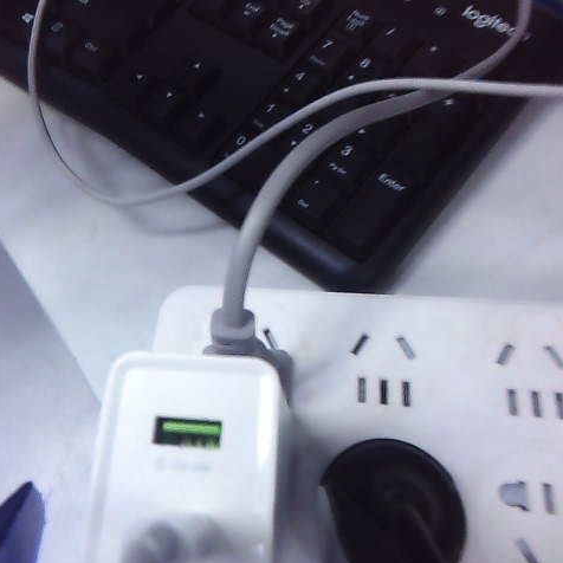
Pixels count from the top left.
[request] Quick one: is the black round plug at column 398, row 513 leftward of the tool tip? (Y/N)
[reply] N
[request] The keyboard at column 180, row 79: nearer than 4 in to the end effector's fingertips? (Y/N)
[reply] N
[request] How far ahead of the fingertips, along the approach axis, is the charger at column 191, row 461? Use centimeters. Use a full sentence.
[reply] The forward distance from the fingertips along the gripper's pointing direction to the charger at column 191, row 461 is 0.9 cm.
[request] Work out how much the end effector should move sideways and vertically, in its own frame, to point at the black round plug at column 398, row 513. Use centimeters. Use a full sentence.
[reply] Move the gripper 5.3 cm to the right and 4.6 cm down.
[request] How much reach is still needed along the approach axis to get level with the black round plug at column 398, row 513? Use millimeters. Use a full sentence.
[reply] Along the gripper's pointing direction, the black round plug at column 398, row 513 lies ahead of the fingertips by 29 mm.
